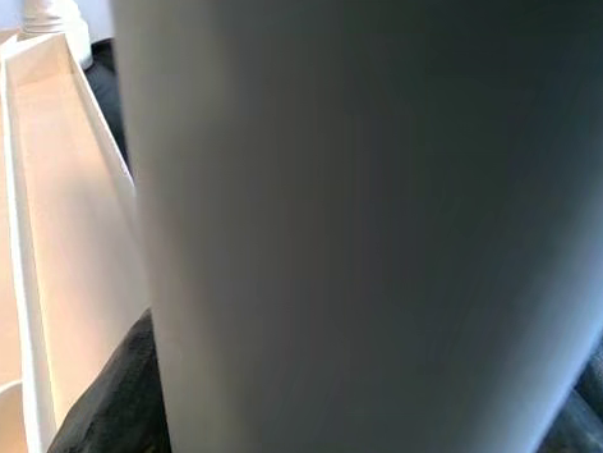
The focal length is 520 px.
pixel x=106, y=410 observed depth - 0.059m
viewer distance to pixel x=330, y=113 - 0.044m
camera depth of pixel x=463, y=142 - 0.044m
